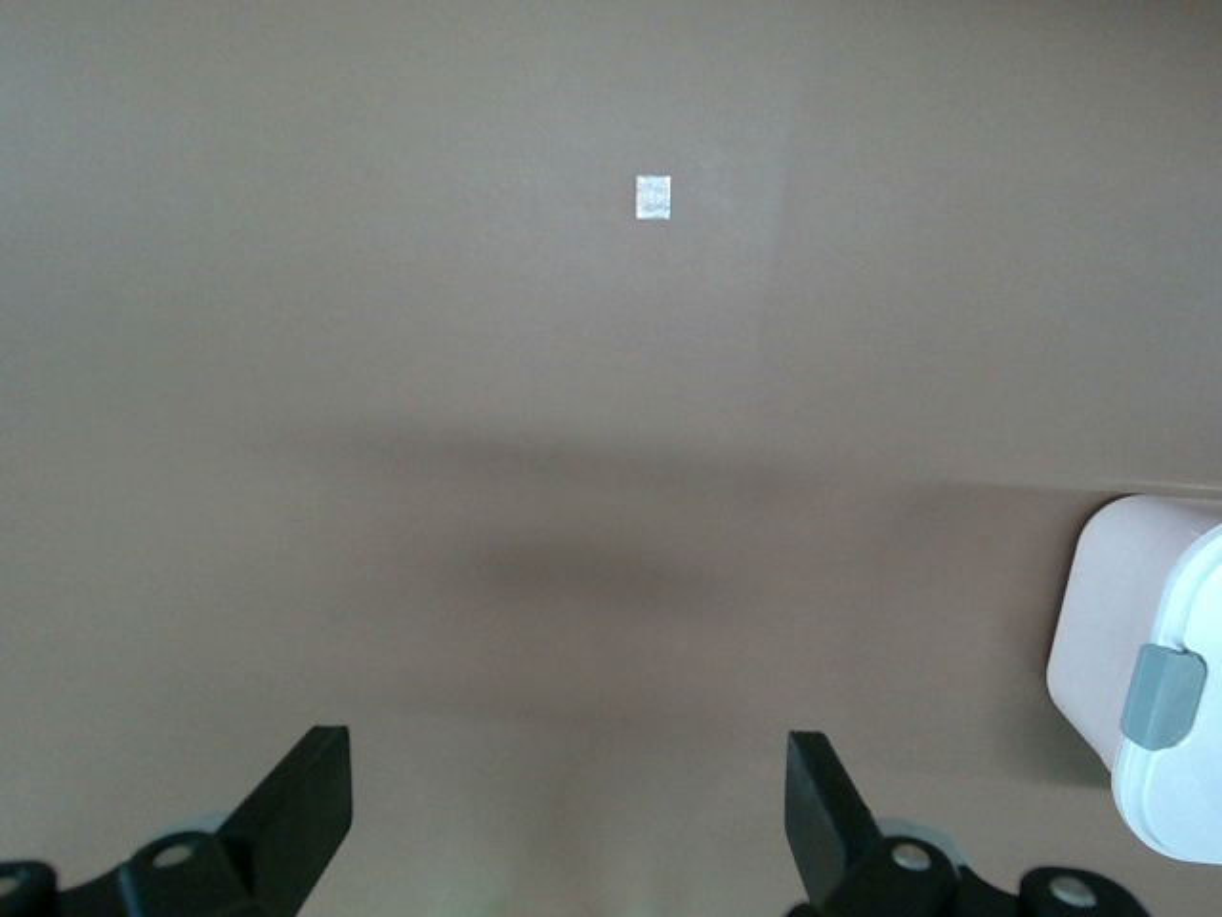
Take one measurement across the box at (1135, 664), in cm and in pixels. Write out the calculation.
True size: about 22.8 cm
Endpoints: (1135, 497), (1135, 831)
Size in the image = 831 - 497 = 334 px
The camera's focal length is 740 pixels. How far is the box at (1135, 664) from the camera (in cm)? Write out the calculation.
Depth = focal length * true size / size in the image = 740 * 22.8 / 334 = 50.5 cm
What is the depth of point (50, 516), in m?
0.582
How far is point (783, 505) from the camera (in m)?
0.578
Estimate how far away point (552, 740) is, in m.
0.629
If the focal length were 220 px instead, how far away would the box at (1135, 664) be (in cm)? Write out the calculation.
Depth = focal length * true size / size in the image = 220 * 22.8 / 334 = 15.0 cm
